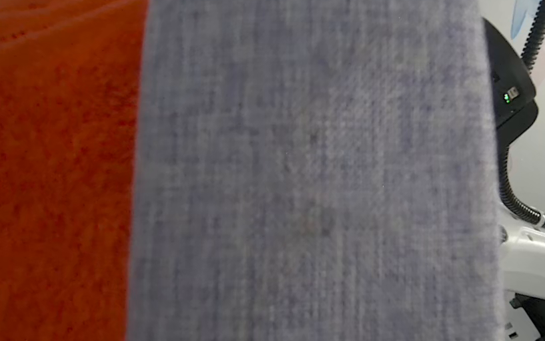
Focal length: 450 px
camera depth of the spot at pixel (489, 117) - 3 inches
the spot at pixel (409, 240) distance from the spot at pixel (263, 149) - 1 inch
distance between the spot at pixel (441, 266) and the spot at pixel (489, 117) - 1 inch
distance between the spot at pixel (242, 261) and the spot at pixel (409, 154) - 1 inch
